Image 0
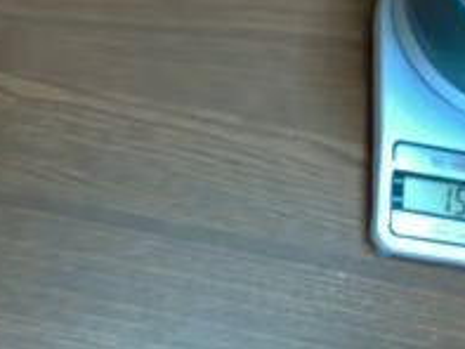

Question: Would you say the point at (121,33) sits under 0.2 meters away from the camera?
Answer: no

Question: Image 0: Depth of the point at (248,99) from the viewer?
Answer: 0.461 meters

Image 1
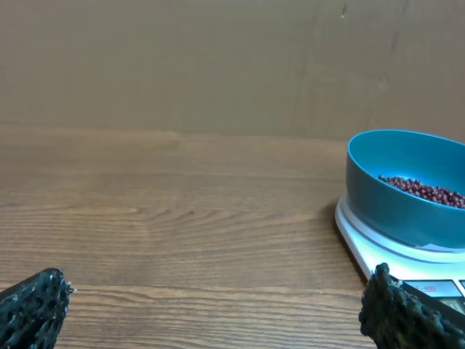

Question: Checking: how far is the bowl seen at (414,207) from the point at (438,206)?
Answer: 0.018 meters

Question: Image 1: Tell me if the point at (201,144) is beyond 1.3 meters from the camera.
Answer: no

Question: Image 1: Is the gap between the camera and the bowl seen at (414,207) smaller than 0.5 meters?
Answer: yes

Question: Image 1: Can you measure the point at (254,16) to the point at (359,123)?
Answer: 0.285 meters

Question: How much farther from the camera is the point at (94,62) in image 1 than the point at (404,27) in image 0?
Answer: 0.081 meters

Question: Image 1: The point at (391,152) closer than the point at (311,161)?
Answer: yes

